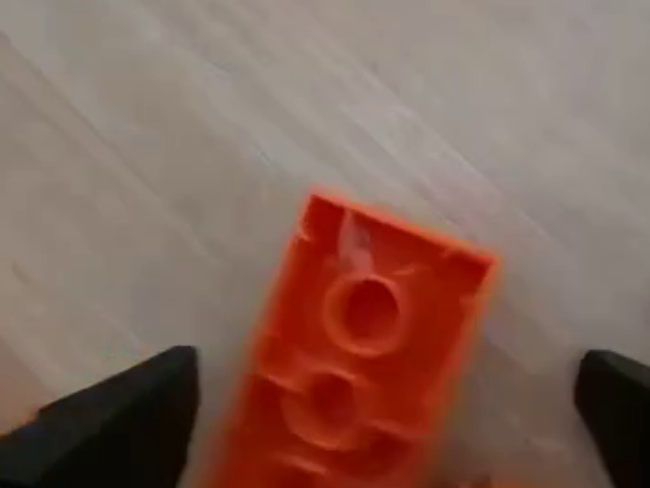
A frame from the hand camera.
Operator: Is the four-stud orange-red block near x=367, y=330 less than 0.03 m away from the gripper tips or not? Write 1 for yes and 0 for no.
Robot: 1
